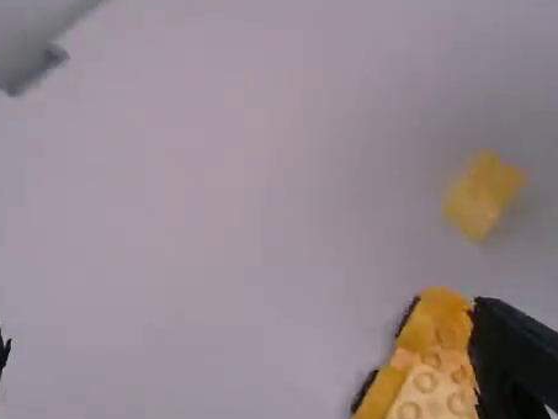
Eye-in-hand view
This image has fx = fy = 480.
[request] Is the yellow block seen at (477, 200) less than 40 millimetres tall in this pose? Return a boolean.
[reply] true
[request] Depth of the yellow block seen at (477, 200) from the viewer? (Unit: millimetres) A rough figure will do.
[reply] around 297 millimetres
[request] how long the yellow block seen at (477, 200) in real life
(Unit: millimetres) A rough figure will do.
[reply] around 53 millimetres
